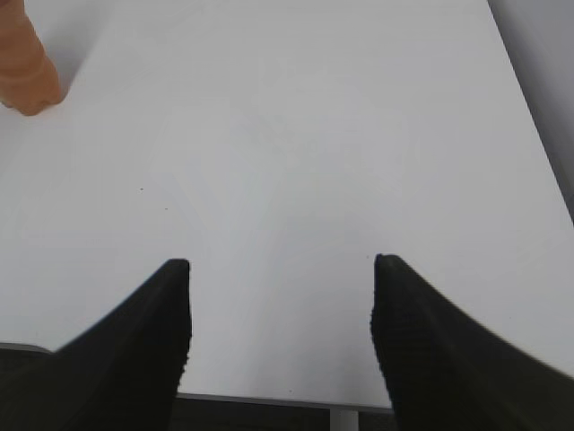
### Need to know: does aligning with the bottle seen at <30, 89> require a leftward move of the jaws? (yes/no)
Yes

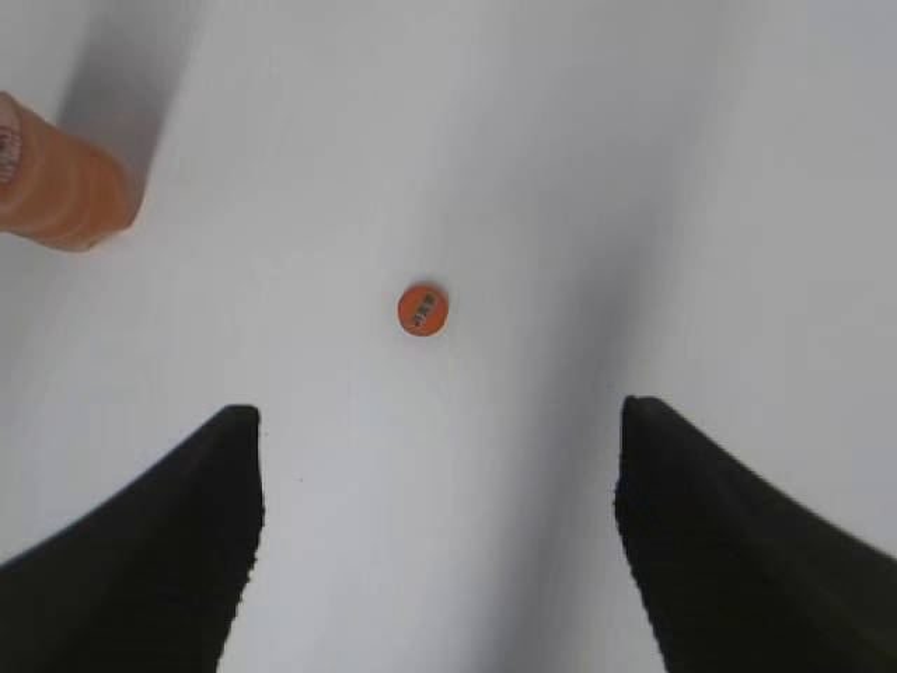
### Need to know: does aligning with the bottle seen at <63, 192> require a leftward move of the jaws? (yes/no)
Yes

